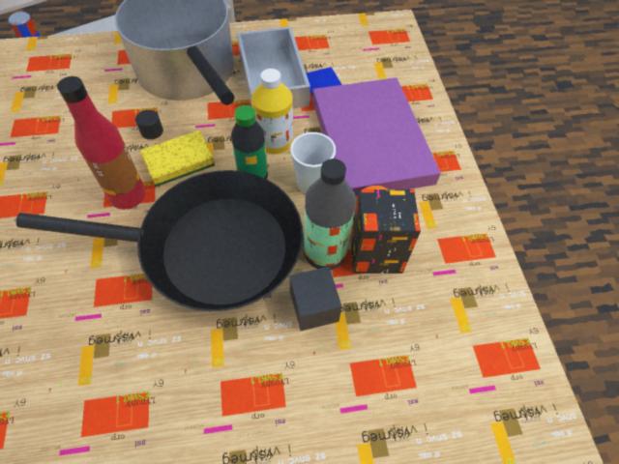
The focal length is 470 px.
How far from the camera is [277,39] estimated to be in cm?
95.3

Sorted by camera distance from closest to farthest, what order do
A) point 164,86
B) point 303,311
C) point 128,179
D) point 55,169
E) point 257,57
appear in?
1. point 303,311
2. point 128,179
3. point 55,169
4. point 164,86
5. point 257,57

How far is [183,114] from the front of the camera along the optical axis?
877 mm

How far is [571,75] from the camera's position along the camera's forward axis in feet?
6.428

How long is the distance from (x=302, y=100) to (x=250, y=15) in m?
1.468

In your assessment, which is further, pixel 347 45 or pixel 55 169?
pixel 347 45

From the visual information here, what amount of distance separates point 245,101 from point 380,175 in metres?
0.311

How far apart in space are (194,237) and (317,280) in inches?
8.60

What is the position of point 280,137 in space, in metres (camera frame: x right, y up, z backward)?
(-0.050, 0.159, -0.799)

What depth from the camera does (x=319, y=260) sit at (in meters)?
0.689

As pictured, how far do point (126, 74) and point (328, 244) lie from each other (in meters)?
0.580

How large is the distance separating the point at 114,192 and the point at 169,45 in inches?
15.99

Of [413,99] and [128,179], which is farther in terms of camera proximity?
[413,99]

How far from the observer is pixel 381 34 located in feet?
3.317

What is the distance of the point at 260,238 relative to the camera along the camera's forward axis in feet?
2.416

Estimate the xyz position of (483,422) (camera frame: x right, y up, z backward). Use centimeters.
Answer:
(22.2, -24.5, -60.5)

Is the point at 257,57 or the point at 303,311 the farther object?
the point at 257,57

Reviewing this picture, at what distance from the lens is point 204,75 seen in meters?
0.750

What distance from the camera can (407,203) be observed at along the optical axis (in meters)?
0.631

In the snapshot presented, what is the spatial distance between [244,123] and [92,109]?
19.9 cm

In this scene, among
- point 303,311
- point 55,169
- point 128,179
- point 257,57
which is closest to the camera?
point 303,311

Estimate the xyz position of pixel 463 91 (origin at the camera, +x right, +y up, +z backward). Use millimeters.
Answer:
(620, 566, -1898)

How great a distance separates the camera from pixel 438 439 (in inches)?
23.37
